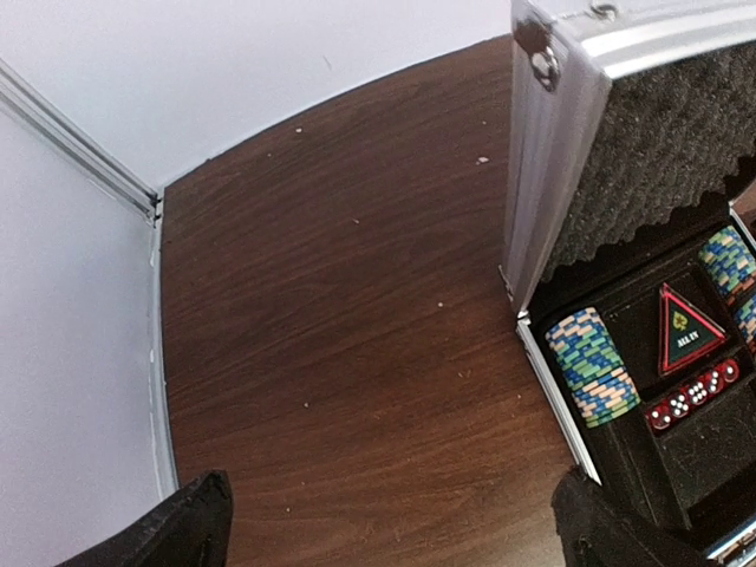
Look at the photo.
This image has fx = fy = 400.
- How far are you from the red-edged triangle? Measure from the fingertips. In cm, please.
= 25.4
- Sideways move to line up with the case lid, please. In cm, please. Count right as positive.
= 7.3
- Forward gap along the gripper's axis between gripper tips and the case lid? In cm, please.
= 5.1
